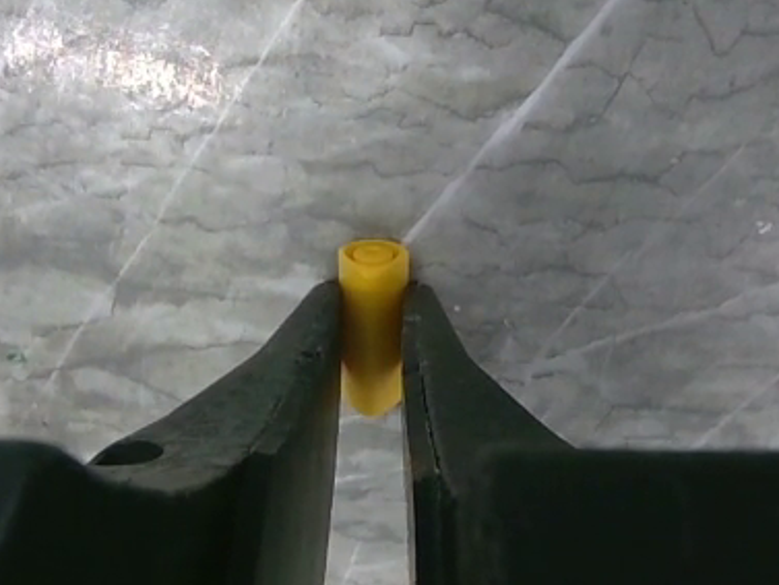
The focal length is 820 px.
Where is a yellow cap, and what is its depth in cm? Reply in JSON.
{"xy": [372, 265], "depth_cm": 14.0}
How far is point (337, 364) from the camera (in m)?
0.13
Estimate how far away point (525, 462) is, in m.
0.03
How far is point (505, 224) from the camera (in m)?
0.14
